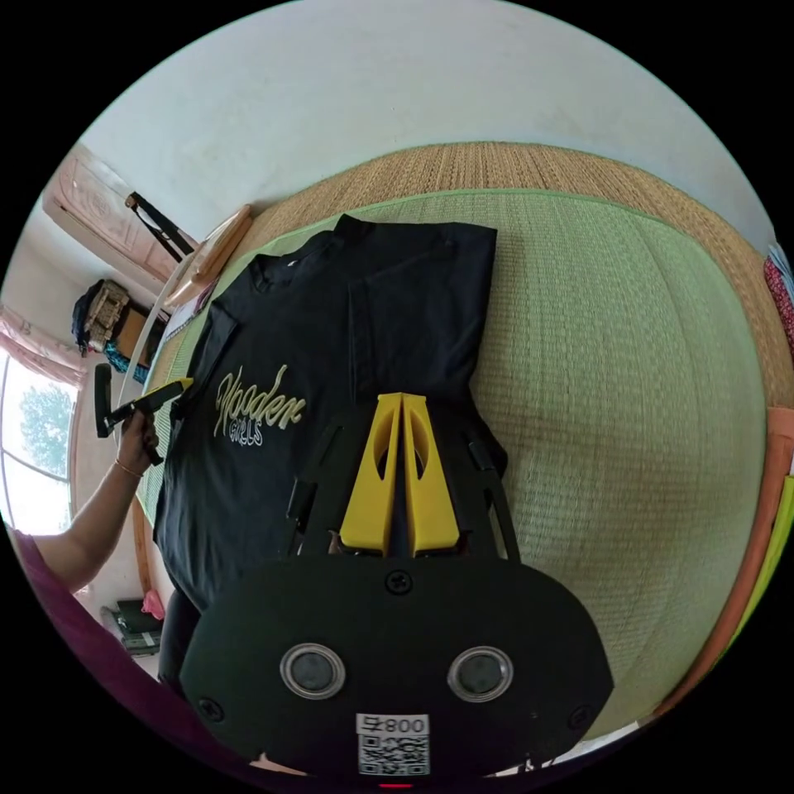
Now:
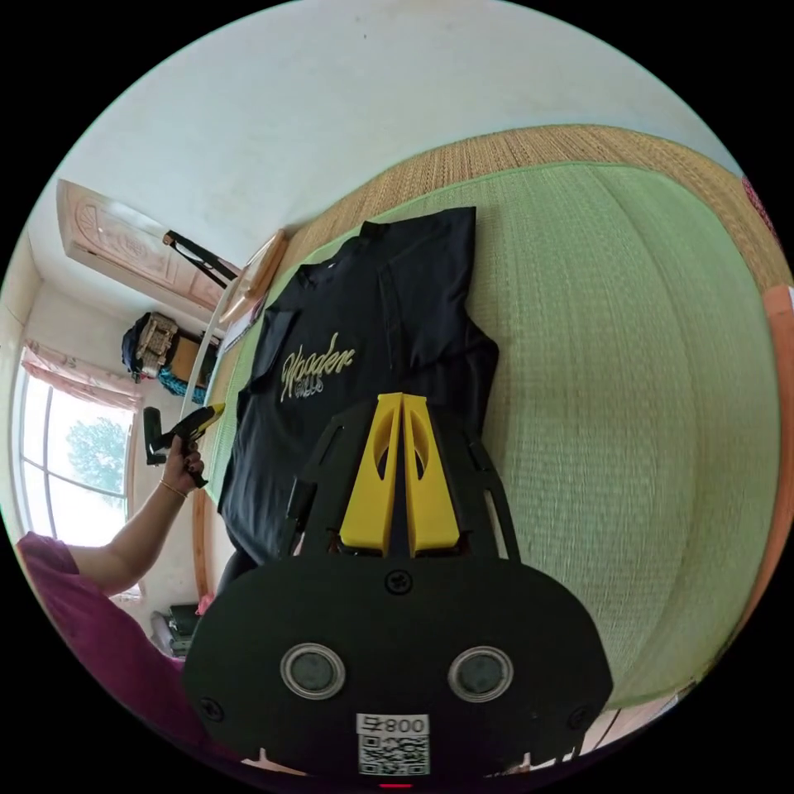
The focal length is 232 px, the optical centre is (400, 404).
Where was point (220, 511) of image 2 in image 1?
[155, 540]
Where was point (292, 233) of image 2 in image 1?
[259, 211]
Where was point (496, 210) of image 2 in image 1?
[518, 238]
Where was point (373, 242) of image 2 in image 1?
[349, 245]
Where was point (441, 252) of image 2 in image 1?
[441, 284]
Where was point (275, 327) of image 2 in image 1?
[215, 332]
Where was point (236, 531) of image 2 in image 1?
[174, 571]
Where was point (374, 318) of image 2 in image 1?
[336, 358]
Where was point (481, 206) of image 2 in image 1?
[500, 227]
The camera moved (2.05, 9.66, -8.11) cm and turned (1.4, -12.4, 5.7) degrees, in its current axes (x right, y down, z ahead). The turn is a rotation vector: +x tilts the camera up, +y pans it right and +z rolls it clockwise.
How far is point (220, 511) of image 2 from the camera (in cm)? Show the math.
Same point in image 1: (155, 540)
Lens distortion: too large to triangulate
Depth ~ 50.0 cm
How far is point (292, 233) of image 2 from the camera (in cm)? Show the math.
Same point in image 1: (259, 211)
Lens distortion: too large to triangulate
Depth ~ 88.8 cm
